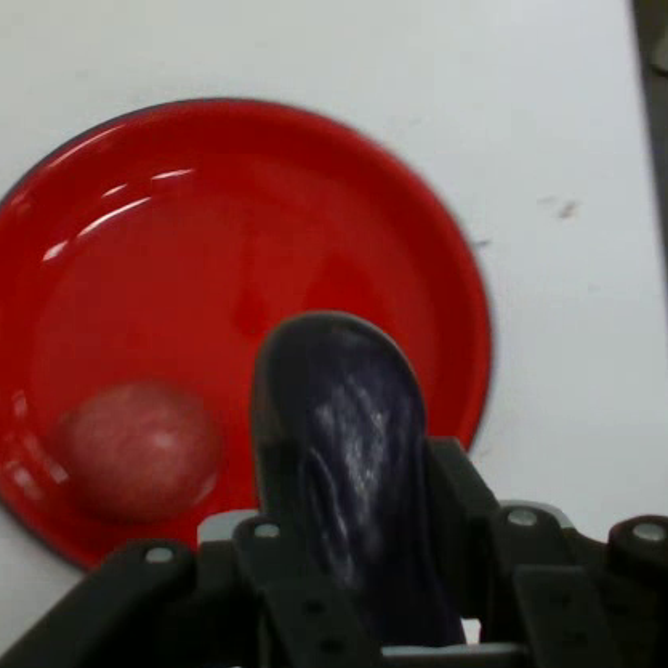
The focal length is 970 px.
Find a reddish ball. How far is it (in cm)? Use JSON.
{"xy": [141, 447], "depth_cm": 38.5}
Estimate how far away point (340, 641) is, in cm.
11.2
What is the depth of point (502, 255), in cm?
47.7
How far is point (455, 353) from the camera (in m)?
0.43
